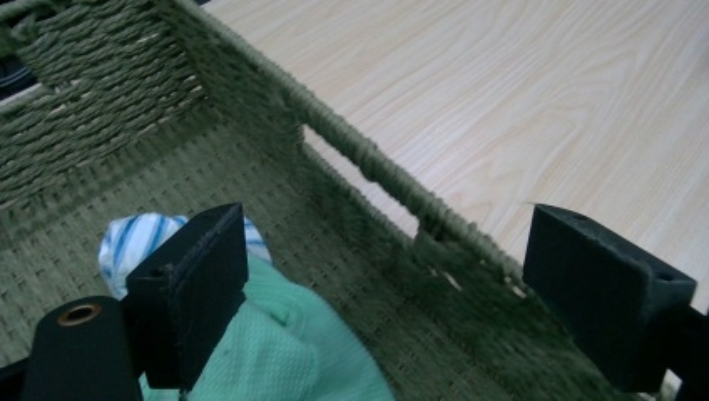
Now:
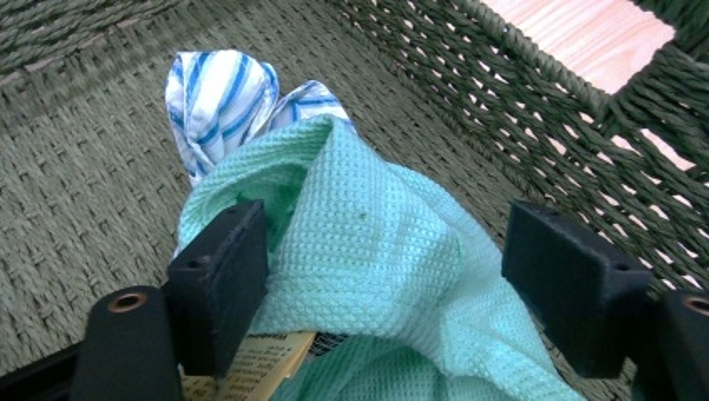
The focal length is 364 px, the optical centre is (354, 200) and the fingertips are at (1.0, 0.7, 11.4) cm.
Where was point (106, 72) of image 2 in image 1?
[64, 207]
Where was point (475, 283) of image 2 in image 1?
[337, 381]
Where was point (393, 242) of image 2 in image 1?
[254, 366]
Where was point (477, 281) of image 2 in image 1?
[339, 380]
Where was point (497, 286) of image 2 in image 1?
[362, 380]
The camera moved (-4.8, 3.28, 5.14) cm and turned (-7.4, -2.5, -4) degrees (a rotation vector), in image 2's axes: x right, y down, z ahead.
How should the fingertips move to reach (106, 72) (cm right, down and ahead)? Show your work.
Same point in image 1: (64, 207)
Lens distortion: small
With the camera's turn undone = (64, 207) rotated by (7.4, 2.5, 4) degrees = (88, 141)
Disparity in y = 141 − 72 = 69 px
Pixels from centre = 141 − 200 = -59 px
Depth = (focal length × move down − pixels from centre × move ahead) ÷ disparity = (364 × 3.28 − (-59) × 5.14) ÷ 69 = (1193.92 − (-303.26)) ÷ 69 = 1497.18 ÷ 69 = 21.7 cm
Right of the camera ≈ -15.0 cm
Down from the camera ≈ -7.7 cm
Offset = (right, down, depth) − fingertips = (-15.0, -7.7, 21.7) − (1.0, 0.7, 11.4) = (-16.0, -8.4, 10.3) cm
Between the fingers? no
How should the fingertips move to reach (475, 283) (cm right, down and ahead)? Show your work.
Same point in image 1: (337, 381)
Lens distortion: small
With the camera's turn undone = (337, 381) rotated by (7.4, 2.5, 4) degrees = (343, 324)
Disparity in x = 343 − 475 = -132 px
Pixels from centre = 343 − 354 = -11 px
Depth = (focal length × move right − pixels from centre × move ahead) ÷ disparity = (364 × (-4.8) − (-11) × 5.14) ÷ (-132) = (-1747.2 − (-56.54)) ÷ (-132) = -1690.66 ÷ (-132) = 12.8 cm
Right of the camera = (x − centre x) × depth ÷ focal length = (475 − 354) × 12.8 ÷ 364 = 4.3 cm
Down from the camera = (y − centre y) × depth ÷ focal length = (283 − 200) × 12.8 ÷ 364 = 2.9 cm
Offset = (right, down, depth) − fingertips = (4.3, 2.9, 12.8) − (1.0, 0.7, 11.4) = (3.3, 2.2, 1.4) cm
Between the fingers? no
